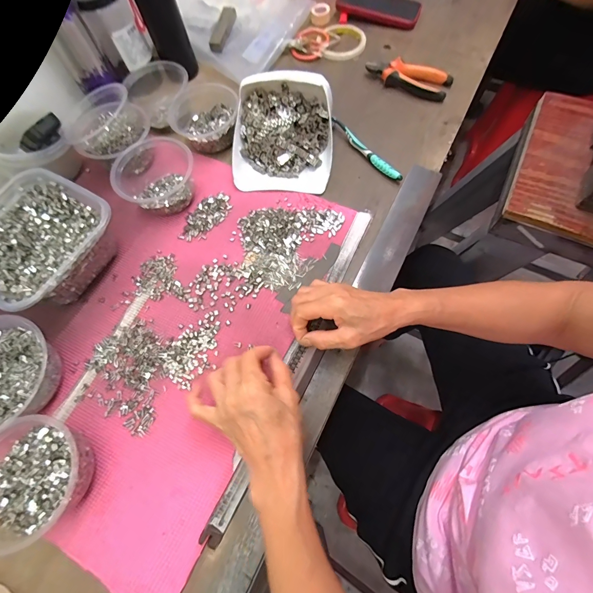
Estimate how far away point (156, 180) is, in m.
0.44
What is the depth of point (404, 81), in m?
0.55
